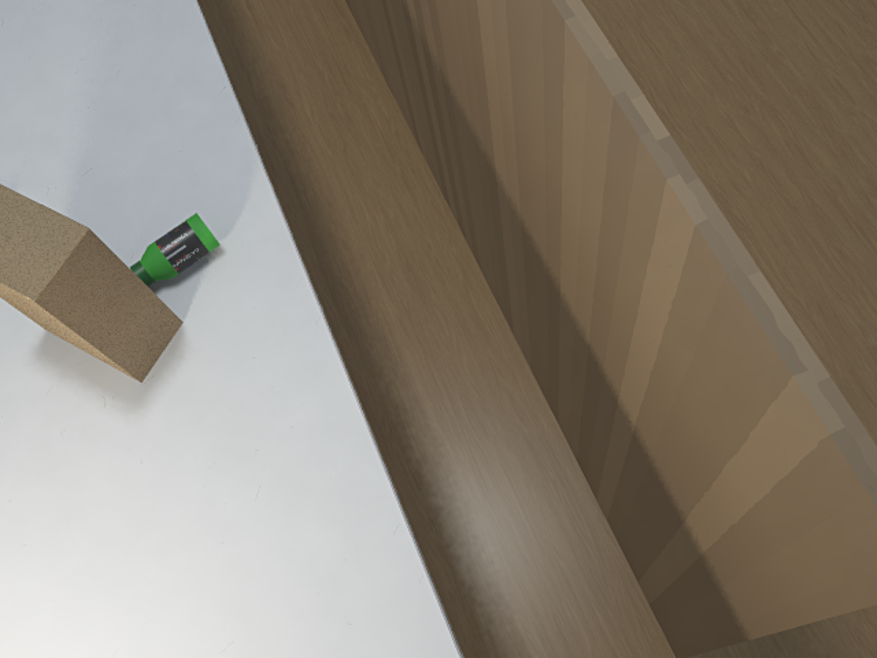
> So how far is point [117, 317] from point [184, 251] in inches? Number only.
5
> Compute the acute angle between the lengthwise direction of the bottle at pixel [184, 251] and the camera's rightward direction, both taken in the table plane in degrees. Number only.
37
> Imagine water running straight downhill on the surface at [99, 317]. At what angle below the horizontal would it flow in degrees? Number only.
90
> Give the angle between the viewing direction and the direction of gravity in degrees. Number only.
24
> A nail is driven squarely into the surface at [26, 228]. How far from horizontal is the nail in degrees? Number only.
90
